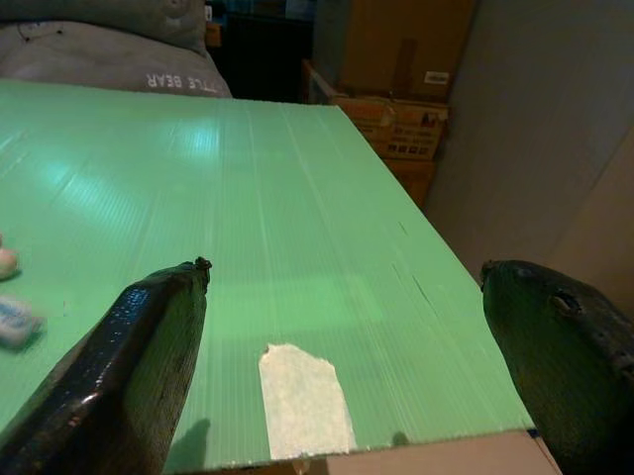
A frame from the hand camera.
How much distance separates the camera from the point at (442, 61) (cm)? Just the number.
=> 92.7
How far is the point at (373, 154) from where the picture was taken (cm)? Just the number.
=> 41.7
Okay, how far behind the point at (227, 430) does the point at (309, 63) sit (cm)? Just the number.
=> 99.3
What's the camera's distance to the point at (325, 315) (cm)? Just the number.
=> 20.6
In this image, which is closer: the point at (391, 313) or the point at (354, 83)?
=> point at (391, 313)
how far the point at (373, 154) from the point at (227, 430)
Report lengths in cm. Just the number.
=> 32.4
